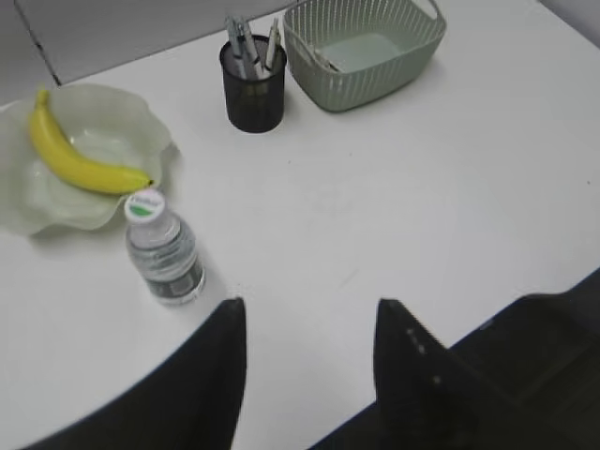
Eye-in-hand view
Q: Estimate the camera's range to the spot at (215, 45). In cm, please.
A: 70.7 centimeters.
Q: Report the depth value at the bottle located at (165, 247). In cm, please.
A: 39.3 centimeters.
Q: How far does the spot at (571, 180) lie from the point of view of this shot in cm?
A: 61.7 centimeters.
